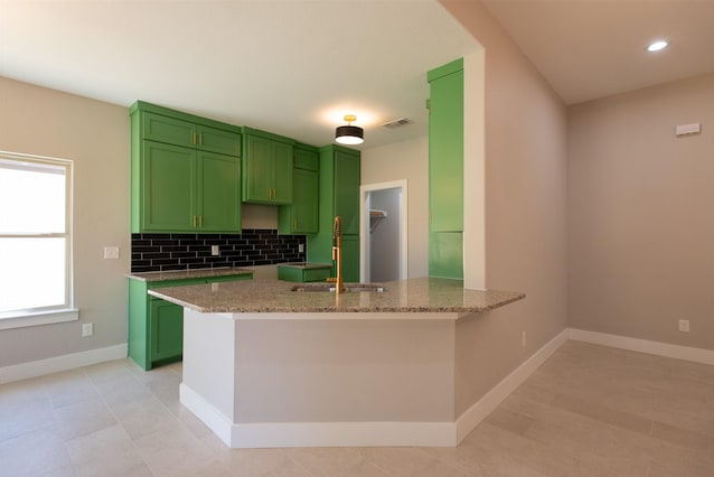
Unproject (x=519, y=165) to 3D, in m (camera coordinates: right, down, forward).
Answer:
(1.35, -0.61, 2.89)

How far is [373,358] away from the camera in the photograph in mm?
2044

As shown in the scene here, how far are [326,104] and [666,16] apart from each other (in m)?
2.70

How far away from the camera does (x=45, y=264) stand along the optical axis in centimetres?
326

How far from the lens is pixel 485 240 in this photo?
7.83 feet

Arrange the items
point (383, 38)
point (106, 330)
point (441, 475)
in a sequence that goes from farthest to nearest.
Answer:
point (106, 330), point (383, 38), point (441, 475)

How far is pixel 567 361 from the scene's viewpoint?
339cm

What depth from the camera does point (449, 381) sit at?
2.04m

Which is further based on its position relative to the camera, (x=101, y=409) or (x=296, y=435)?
(x=101, y=409)

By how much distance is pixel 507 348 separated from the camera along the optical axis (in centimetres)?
270

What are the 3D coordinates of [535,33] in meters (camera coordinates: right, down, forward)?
(1.36, -1.56, 2.66)

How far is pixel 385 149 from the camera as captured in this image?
16.4ft

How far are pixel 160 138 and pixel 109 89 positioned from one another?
569 mm

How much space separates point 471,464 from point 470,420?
34 cm

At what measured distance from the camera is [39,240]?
3230mm

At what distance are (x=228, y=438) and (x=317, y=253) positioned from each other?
3.36m

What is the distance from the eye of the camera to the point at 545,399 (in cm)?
261

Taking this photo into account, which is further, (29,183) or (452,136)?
(29,183)

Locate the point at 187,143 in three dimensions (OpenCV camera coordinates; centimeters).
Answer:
(-181, -101, 373)

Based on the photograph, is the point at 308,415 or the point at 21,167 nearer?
the point at 308,415

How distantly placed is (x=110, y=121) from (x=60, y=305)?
1.84 m

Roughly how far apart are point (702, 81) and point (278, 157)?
14.8ft

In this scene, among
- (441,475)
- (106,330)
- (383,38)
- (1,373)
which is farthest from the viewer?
(106,330)
